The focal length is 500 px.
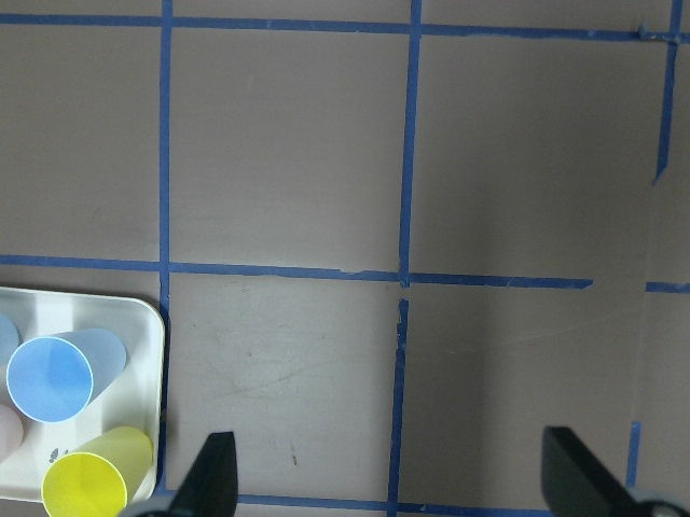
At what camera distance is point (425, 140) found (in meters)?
0.487

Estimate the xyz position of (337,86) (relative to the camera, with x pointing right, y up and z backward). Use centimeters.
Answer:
(-1.0, 16.9, -48.5)

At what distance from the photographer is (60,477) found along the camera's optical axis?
449 mm

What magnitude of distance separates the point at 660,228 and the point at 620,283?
0.066 metres

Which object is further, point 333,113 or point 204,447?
point 333,113

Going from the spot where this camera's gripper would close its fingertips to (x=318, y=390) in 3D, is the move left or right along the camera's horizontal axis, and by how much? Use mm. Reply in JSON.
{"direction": "left", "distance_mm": 42}

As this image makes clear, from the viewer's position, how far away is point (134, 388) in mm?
508

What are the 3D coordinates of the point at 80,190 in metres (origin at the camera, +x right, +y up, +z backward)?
(-0.267, 0.070, -0.499)

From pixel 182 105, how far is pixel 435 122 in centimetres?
24.7

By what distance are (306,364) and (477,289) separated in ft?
0.614

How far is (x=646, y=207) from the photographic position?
0.487 meters

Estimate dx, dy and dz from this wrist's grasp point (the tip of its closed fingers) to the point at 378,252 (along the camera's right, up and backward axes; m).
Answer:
(0.018, 0.065, -0.336)

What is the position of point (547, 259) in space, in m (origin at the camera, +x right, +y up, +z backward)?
(0.196, 0.001, -0.493)

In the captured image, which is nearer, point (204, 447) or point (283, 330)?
point (204, 447)

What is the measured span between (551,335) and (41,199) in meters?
0.528

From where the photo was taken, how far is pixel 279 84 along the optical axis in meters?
0.487

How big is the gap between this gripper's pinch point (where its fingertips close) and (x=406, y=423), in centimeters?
36.8

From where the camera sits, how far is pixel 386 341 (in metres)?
0.503

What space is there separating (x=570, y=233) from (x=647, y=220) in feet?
0.247

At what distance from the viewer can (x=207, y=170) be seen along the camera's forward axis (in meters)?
0.495

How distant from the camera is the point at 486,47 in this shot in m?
0.479

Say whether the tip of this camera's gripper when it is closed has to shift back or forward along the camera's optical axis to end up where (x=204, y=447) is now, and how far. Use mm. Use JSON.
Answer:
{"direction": "back", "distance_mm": 25}

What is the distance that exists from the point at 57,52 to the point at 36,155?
10.4cm

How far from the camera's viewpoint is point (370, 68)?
48.3 cm

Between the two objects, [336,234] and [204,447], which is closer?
[204,447]
